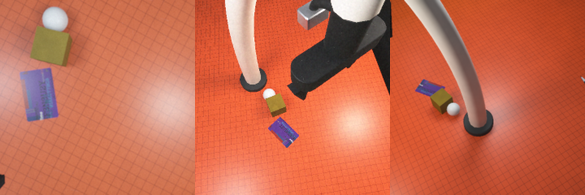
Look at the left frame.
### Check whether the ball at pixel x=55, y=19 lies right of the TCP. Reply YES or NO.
NO

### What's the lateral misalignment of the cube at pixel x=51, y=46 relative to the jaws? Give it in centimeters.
left: 7 cm

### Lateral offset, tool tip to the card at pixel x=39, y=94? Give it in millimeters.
left: 107 mm

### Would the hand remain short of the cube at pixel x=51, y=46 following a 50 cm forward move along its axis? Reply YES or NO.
NO

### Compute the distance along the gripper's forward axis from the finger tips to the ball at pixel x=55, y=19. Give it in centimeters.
22 cm

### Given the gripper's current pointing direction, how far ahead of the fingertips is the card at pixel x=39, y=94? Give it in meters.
0.25 m

